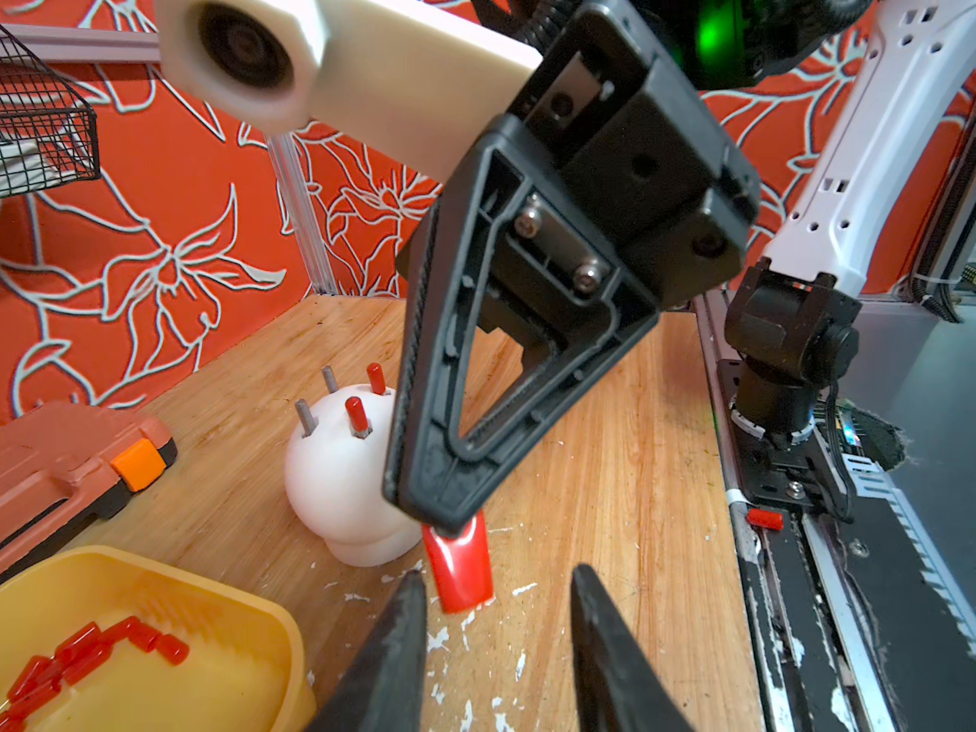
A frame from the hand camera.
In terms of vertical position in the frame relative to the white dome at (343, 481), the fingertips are further down.
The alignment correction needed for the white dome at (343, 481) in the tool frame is 10.0 centimetres to the left and 10.9 centimetres down.
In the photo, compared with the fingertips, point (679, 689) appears lower.
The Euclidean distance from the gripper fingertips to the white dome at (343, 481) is 21.0 centimetres.
